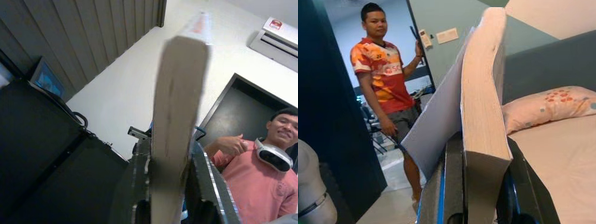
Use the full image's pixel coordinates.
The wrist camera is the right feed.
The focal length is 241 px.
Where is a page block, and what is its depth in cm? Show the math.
Location: (482, 101)
Edges: (462, 131), (504, 130)
Size in the image = sqrt((504 - 462)^2 + (131 - 130)^2) = 42 px
Actual size: about 1.4 cm
Depth = focal length * actual size / size in the image = 241 * 1.4 / 42 = 8.0 cm
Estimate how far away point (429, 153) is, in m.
0.091
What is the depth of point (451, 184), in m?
0.066
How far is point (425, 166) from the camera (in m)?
0.090
